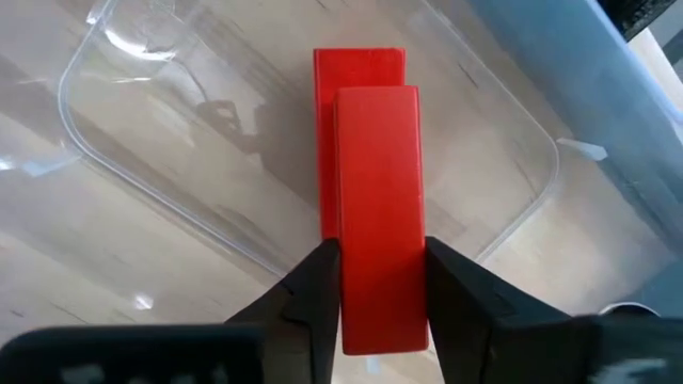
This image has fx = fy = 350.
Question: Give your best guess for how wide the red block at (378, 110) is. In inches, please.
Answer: 0.9

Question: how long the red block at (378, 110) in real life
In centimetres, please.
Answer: 7.3

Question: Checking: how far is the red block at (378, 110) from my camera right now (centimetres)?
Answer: 9.6

